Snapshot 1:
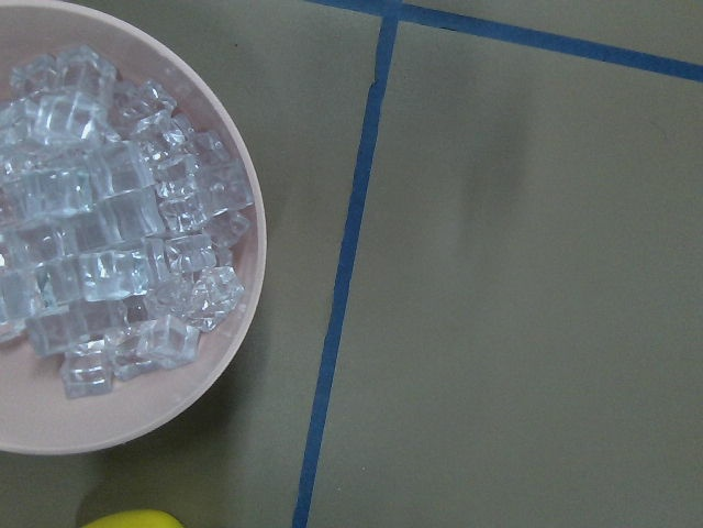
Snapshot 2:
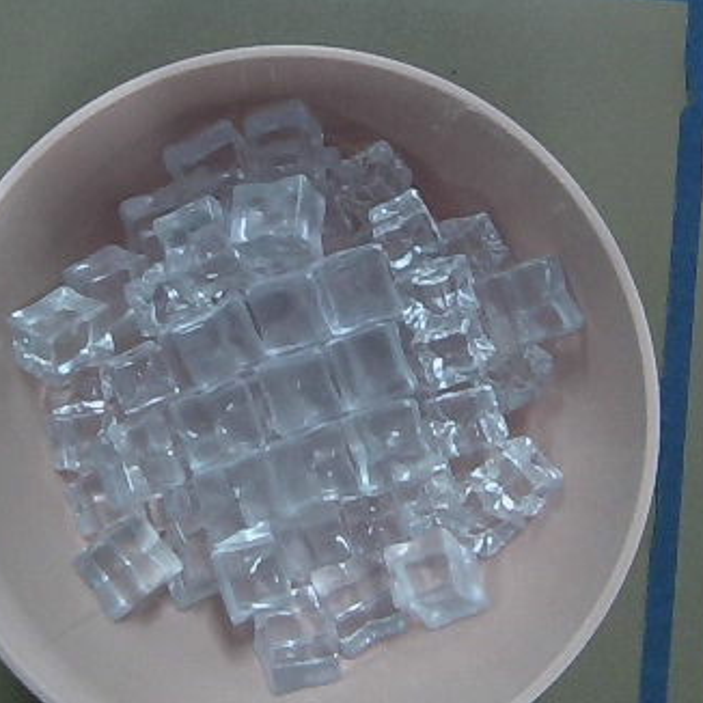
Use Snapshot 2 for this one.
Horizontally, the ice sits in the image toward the left.
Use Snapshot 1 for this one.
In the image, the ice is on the left.
